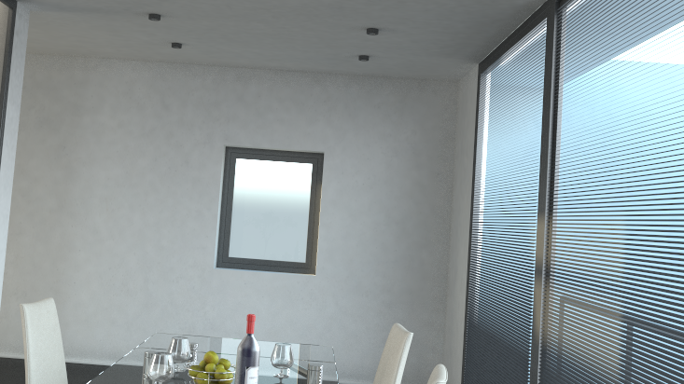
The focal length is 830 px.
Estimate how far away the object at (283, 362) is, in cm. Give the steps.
Endpoints: (279, 342), (284, 378)
Physical size ~ 15.0 cm
Apparent size = sqrt((284 - 279)**2 + (378 - 342)**2) = 36 px
Depth = focal length * physical size / apparent size = 830 * 15.0 / 36 = 345.8 cm
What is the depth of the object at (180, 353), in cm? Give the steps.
Endpoints: (180, 336), (180, 371)
Physical size ~ 14.4 cm
Apparent size = 371 - 336 = 35 px
Depth = focal length * physical size / apparent size = 830 * 14.4 / 35 = 341.5 cm
